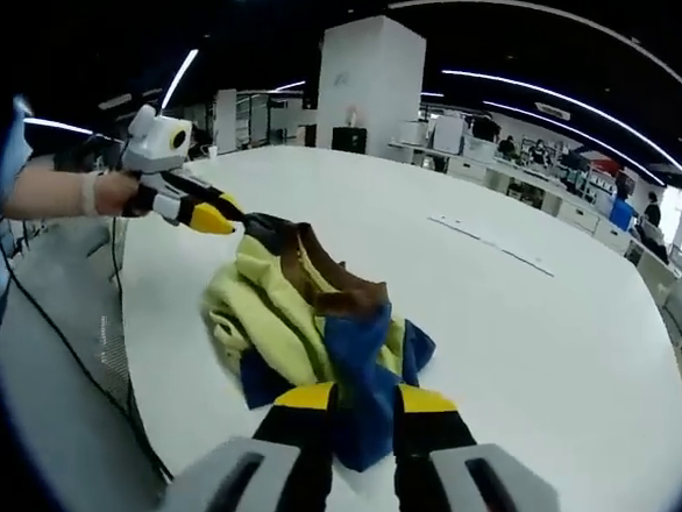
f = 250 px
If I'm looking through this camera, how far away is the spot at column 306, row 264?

Around 22.3 cm

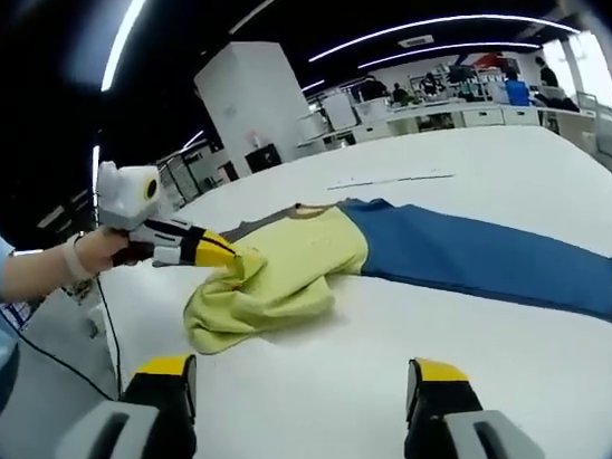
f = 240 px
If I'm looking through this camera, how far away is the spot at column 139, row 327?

Around 29.8 cm

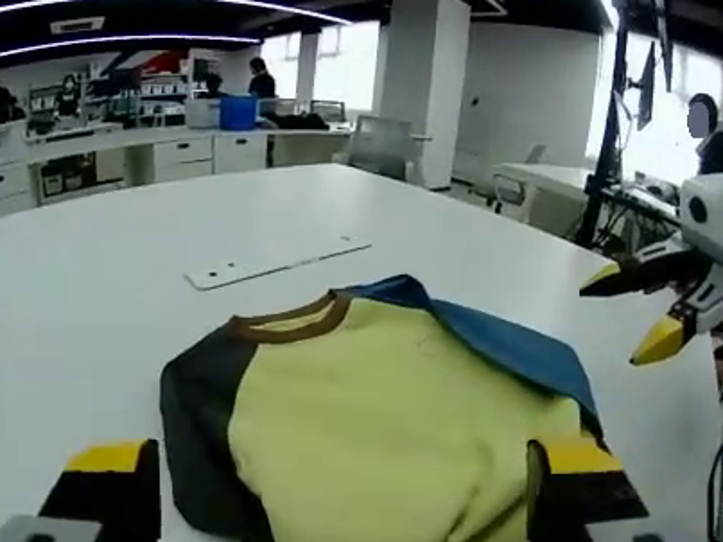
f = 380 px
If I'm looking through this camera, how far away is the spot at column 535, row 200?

Around 227.7 cm

